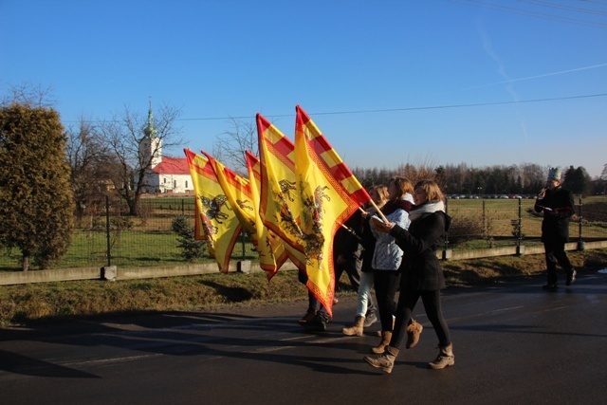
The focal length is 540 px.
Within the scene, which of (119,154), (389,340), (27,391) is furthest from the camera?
(119,154)

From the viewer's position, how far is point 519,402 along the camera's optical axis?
466cm

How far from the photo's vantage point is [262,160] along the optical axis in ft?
22.6

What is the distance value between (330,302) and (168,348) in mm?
2023

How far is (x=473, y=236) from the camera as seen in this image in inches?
697

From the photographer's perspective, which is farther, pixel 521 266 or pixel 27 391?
pixel 521 266

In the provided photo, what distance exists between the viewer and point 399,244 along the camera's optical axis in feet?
17.8

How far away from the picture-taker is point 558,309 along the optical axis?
8625mm

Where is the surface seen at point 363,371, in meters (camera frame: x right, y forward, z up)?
(0.61, 5.55, -1.72)

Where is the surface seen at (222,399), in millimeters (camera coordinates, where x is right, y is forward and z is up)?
(-703, 4723, -1711)

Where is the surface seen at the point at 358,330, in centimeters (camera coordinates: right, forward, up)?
(71, 698, -164)

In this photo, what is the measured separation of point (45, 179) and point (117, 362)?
17.4 ft

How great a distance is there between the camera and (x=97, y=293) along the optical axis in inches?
354

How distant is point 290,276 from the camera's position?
11383 mm

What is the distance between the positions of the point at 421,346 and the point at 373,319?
1.16 m

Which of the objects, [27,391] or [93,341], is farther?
[93,341]

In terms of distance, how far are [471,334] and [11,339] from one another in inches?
231

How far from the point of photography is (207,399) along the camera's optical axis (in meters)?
4.72

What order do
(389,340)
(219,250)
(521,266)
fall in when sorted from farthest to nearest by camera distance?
(521,266) → (219,250) → (389,340)

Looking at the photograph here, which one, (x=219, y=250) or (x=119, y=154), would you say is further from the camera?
(x=119, y=154)

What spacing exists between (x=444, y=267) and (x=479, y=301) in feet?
10.0

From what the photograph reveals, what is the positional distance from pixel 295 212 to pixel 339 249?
1064 millimetres

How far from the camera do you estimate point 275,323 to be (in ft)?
25.7
